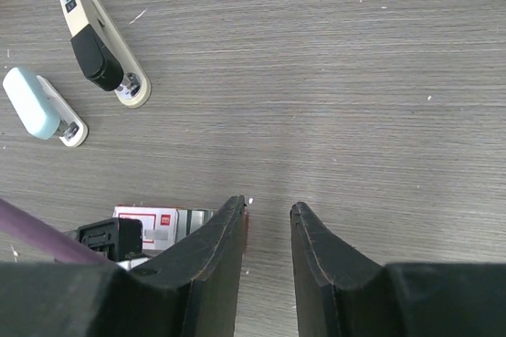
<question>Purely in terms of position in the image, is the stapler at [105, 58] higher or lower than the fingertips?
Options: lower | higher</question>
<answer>higher</answer>
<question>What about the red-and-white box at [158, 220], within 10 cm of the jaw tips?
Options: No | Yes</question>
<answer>No</answer>
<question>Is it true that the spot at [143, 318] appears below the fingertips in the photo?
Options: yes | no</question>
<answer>yes</answer>
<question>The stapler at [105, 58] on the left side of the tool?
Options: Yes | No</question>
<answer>Yes</answer>
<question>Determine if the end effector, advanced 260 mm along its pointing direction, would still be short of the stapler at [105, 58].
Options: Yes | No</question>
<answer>No</answer>
